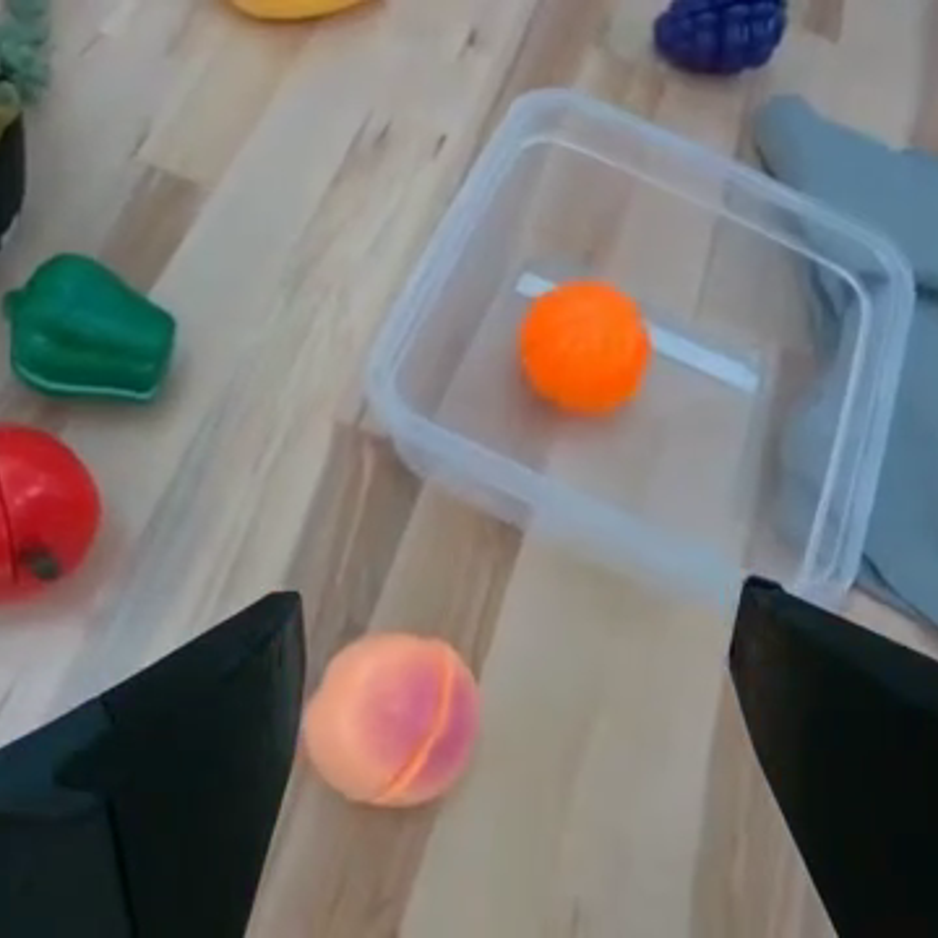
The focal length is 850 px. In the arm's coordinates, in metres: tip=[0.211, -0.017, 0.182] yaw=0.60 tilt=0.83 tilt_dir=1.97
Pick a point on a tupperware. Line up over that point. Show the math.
Tupperware: pixel (845, 392)
Spot straight below the gripper: (361, 778)
Gap right in the image: about 0.176 m
Gap up in the image: about 0.139 m
Image right, in the arm's axes = (cos(yaw), sin(yaw)) = (cos(0.60), sin(0.60)) = (0.825, 0.565)
Image up, in the arm's axes = (-sin(yaw), cos(yaw)) = (-0.565, 0.825)
Move = gap right * image right + gap up * image up = 0.176 * (0.825, 0.565) + 0.139 * (-0.565, 0.825) = (0.067, 0.214) m
Target = tip + move = (0.211, -0.017) + (0.067, 0.214) = (0.278, 0.197) m
Length of the move = sqrt(0.067^2 + 0.214^2) = 0.224 m
Lined up before the move (within 0.02 m)? 0.224 >= 0.02, so no
